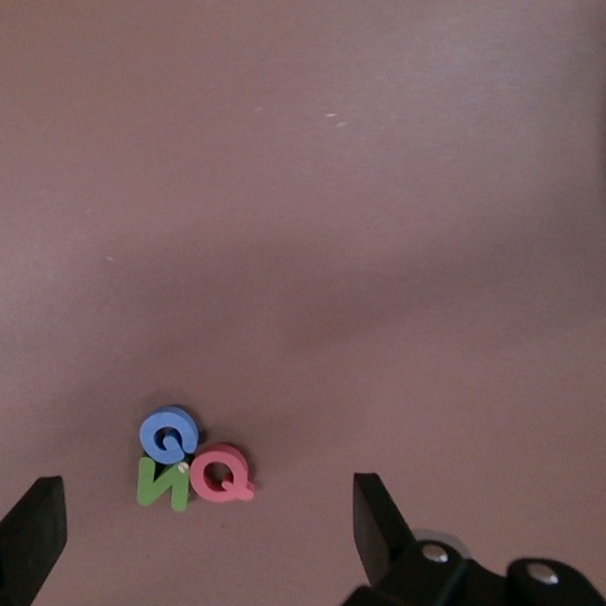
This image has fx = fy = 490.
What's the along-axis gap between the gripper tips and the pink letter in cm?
Approximately 10.5 centimeters.
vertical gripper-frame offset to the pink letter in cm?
5.5 centimeters down.
